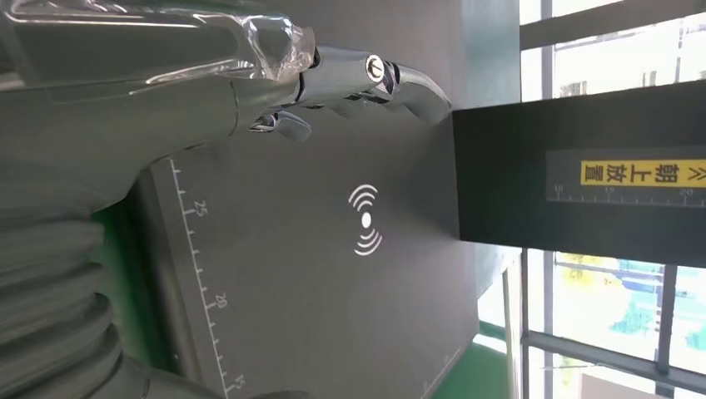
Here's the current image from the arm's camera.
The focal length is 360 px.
Question: Is it the surface at (689,165) or the surface at (158,313) that's closer to the camera?
a. the surface at (158,313)
b. the surface at (689,165)
Answer: a.

Question: Which is further into the scene, the surface at (153,290) or the surface at (600,110)?
a. the surface at (153,290)
b. the surface at (600,110)
Answer: b.

Question: Checking: how far is the surface at (135,232) from my camera right now?
a. 87 millimetres
b. 291 millimetres
c. 159 millimetres
Answer: c.

Question: How far is the surface at (689,165) from the surface at (600,110)?
a. 76 millimetres
b. 159 millimetres
Answer: a.

Question: Please report the distance between the lens and the surface at (155,260).
a. 615 millimetres
b. 162 millimetres
c. 316 millimetres
Answer: b.

